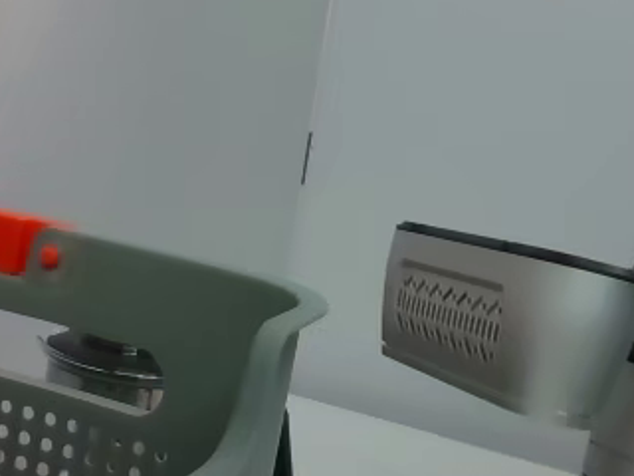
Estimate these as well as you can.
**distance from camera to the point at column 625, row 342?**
38.8 cm.

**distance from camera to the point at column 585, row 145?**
89.7 cm.

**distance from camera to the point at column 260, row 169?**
90.0 cm.

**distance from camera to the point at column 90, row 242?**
45.2 cm.

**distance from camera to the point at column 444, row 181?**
93.0 cm.

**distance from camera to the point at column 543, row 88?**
90.3 cm.

